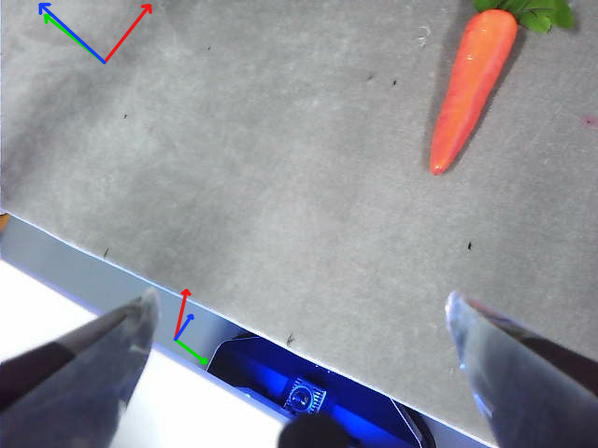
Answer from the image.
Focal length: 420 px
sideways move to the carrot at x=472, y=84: 134 mm to the right
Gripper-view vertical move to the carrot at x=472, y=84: Up
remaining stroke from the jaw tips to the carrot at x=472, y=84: 242 mm
